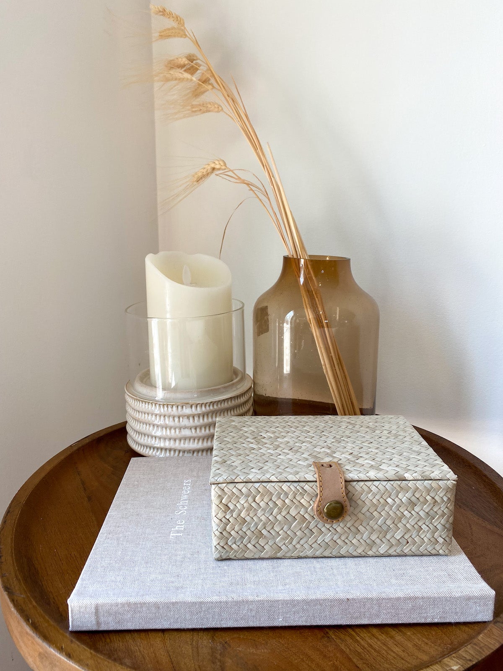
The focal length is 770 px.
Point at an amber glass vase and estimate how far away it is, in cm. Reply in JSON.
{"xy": [298, 346], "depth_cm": 71.9}
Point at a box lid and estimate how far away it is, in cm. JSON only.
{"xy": [320, 443], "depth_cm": 56.9}
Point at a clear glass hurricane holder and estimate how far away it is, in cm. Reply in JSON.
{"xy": [184, 381], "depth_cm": 68.5}
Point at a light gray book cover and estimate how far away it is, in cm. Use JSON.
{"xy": [252, 590], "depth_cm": 49.7}
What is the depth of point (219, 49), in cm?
85.2
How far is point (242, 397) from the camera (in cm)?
69.7
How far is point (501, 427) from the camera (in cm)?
76.5
